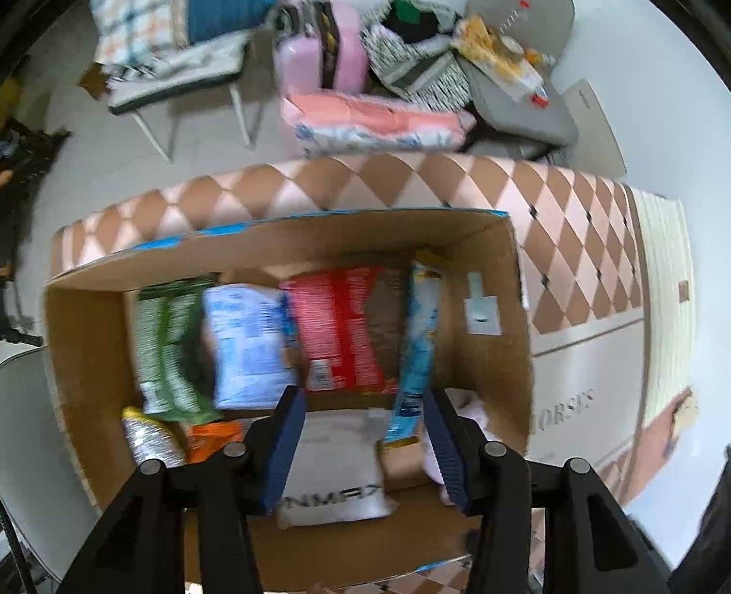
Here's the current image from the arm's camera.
closer one? the spot at (240, 152) / the spot at (433, 504)
Answer in a sentence.
=> Comparing the spot at (240, 152) with the spot at (433, 504), the nearer to the camera is the spot at (433, 504).
How far apart, point to point, are the spot at (256, 459) and the glossy blue pouch seen at (416, 344)? A rough figure will do. Answer in a sentence.
=> The real-world distance between the spot at (256, 459) and the glossy blue pouch seen at (416, 344) is approximately 19 centimetres.
distance from camera to the spot at (549, 430)? A rough figure will do. Answer in a sentence.
=> The distance from the camera to the spot at (549, 430) is 31 centimetres.
From this vantage point, how far off is the glossy blue pouch seen at (416, 344)? A rough figure will do. Answer in a sentence.
=> By my estimate, the glossy blue pouch seen at (416, 344) is 25 centimetres from the camera.
From this vantage point, how far off is the spot at (256, 459)? A rough figure will do. Answer in a sentence.
=> Measured from the camera, the spot at (256, 459) is 7 centimetres away.
How far does the spot at (433, 504) sit from the spot at (549, 430)? A rough figure will do. Answer in a sentence.
=> The straight-line distance between the spot at (549, 430) and the spot at (433, 504) is 20 centimetres.
The spot at (240, 152) to the spot at (221, 239), how far? A rough figure will do. Answer in a sentence.
=> The spot at (240, 152) and the spot at (221, 239) sit about 106 centimetres from each other.
